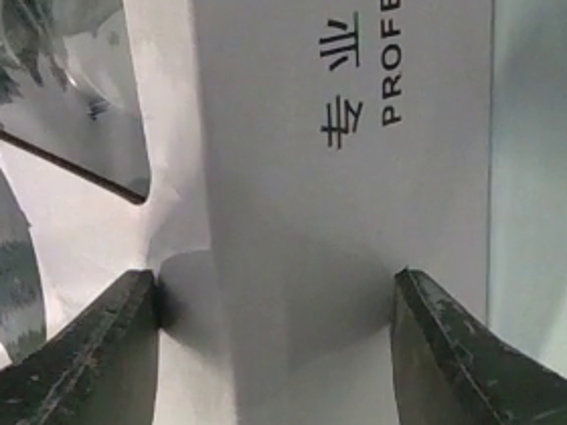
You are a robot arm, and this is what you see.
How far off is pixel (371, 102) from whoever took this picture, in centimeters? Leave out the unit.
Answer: 13.5
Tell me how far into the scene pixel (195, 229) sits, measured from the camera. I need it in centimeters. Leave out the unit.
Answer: 12.7
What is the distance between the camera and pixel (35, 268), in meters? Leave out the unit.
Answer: 0.183
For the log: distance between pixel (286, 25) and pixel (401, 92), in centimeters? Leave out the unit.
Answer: 2.6
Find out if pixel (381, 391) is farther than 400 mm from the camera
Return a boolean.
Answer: False
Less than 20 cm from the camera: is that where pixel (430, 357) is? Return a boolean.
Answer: True
